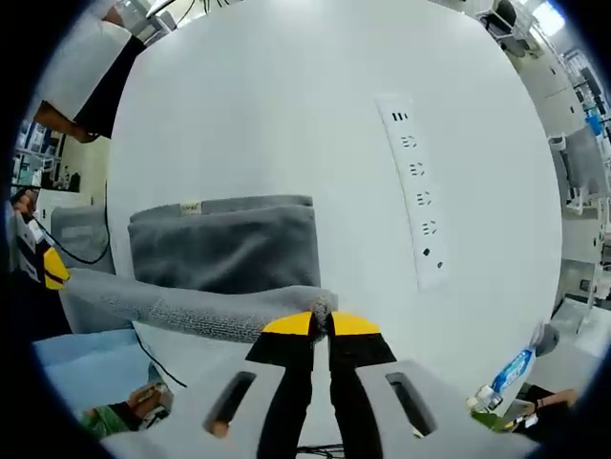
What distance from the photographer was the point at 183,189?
255mm

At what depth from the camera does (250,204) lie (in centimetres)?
25.0

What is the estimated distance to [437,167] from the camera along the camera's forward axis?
251 millimetres

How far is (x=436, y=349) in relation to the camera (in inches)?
9.97

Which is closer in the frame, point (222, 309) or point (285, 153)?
point (222, 309)

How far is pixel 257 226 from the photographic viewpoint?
0.246 meters

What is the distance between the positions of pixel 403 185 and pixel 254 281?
23.5cm

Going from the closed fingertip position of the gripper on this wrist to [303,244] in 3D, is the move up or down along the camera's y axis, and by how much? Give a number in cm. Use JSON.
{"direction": "up", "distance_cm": 3.0}

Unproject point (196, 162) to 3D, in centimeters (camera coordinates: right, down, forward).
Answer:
(-17.4, -9.1, 25.4)

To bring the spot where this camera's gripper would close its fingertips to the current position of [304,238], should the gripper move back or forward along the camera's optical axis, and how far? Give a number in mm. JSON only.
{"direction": "forward", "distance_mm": 121}

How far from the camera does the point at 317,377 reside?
0.844 feet

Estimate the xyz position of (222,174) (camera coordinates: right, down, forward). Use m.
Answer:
(-0.125, -0.067, 0.254)

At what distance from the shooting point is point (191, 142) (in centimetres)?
25.4

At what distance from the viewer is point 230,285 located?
0.245 m

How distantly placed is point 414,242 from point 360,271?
0.086 meters

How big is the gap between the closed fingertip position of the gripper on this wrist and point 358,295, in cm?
14.2

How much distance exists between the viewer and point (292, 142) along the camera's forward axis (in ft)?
0.830

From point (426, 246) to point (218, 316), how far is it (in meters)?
0.264

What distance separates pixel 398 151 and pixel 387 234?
11.7cm

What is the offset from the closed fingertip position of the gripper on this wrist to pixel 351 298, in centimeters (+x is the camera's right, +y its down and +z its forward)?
(4.0, 4.6, 12.7)

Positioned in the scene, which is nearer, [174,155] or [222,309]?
[222,309]

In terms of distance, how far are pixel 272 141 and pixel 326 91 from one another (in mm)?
112

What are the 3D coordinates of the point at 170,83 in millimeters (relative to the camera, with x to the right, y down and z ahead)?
(-289, -282, 255)

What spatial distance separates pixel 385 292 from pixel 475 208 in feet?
0.668
